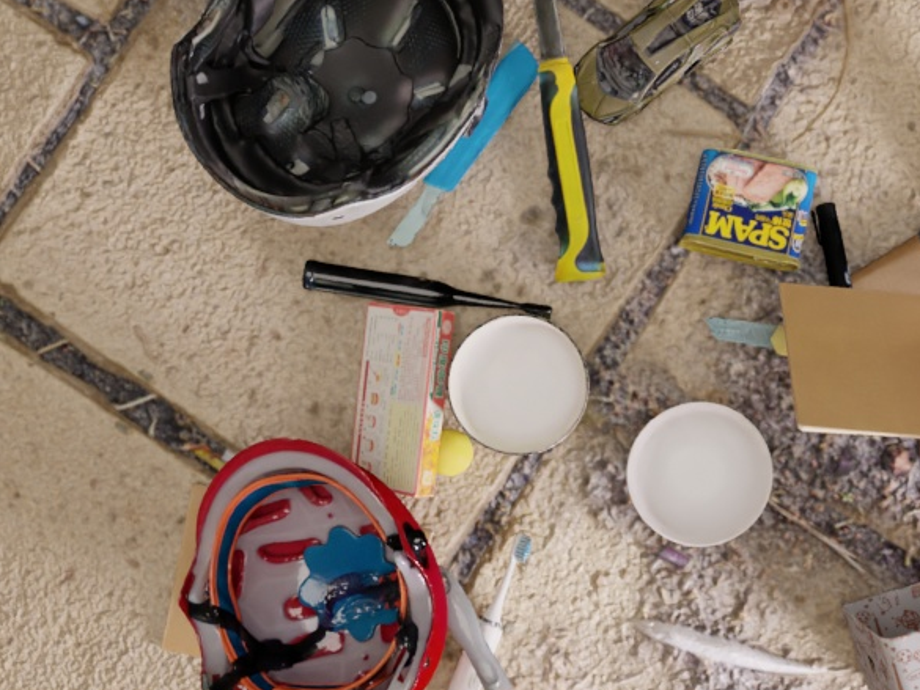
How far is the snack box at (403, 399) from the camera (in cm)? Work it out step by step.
Edges: (412, 306), (393, 490)
Actual span parallel to the image plane ≈ 15.5 cm
Span in pixels = sqrt((412 - 393)^2 + (490 - 306)^2) = 185 px
Focal length ≈ 1440 px
Depth = focal length * actual span / span in pixels = 1440 * 15.5 / 185 = 120.6 cm
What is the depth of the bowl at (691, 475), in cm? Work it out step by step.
Edges: (625, 475), (773, 475)
Actual span parallel to the image plane ≈ 12.3 cm
Span in pixels = 773 - 625 = 148 px
Depth = focal length * actual span / span in pixels = 1440 * 12.3 / 148 = 119.7 cm
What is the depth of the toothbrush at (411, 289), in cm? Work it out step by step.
Edges: (301, 273), (551, 313)
Actual span parallel to the image plane ≈ 21.5 cm
Span in pixels = sqrt((551 - 301)^2 + (313 - 273)^2) = 253 px
Depth = focal length * actual span / span in pixels = 1440 * 21.5 / 253 = 122.4 cm
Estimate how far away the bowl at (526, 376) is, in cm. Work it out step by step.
Edges: (448, 384), (588, 384)
Actual span parallel to the image plane ≈ 11.7 cm
Span in pixels = 588 - 448 = 140 px
Depth = focal length * actual span / span in pixels = 1440 * 11.7 / 140 = 120.3 cm
